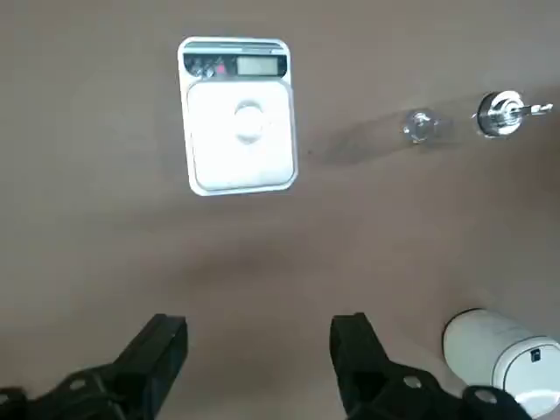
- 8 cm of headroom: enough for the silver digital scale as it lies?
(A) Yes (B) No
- (A) Yes
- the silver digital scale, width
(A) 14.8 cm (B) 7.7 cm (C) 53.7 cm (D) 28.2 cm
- (A) 14.8 cm
